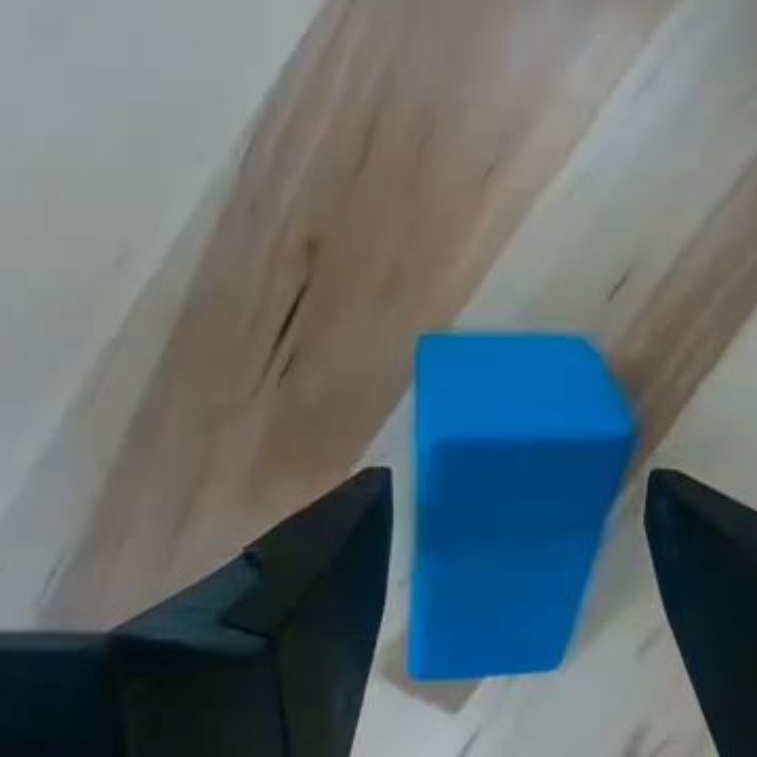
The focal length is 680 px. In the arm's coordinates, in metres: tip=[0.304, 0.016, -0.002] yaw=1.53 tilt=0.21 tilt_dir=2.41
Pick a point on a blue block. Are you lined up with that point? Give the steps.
Blue block: at (509, 495)
Going straight down, the gripper lands at: (532, 503)
Error right in the image ≈ -0.005 m
Error up in the image ≈ 0.004 m
Image right, in the arm's axes = (cos(yaw), sin(yaw)) = (cos(1.53), sin(1.53)) = (0.041, 0.999)
Image up, in the arm's axes = (-sin(yaw), cos(yaw)) = (-0.999, 0.041)
Move = error right × image right + error up × image up = -0.005 × (0.041, 0.999) + 0.004 × (-0.999, 0.041) = (-0.004, -0.005) m
Goal = tip + move = (0.304, 0.016) + (-0.004, -0.005) = (0.300, 0.011) m
Distance to move = √((-0.004)² + (-0.005)²) = 0.006 m
Lined up (within 0.02 m)? 0.006 < 0.02, so yes
